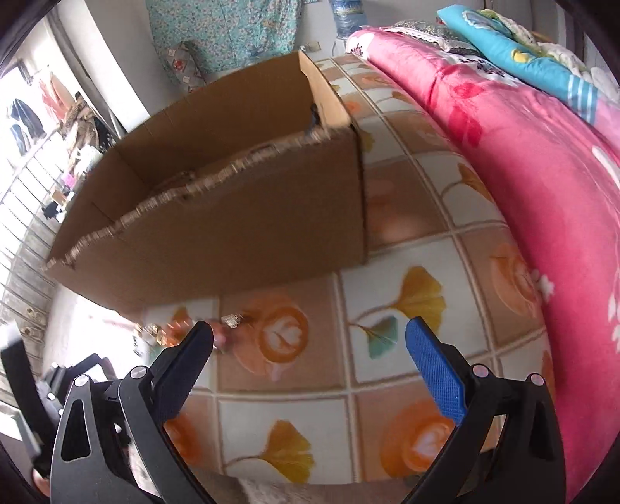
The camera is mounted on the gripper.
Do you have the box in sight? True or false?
true
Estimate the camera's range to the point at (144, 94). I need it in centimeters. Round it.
about 112 cm
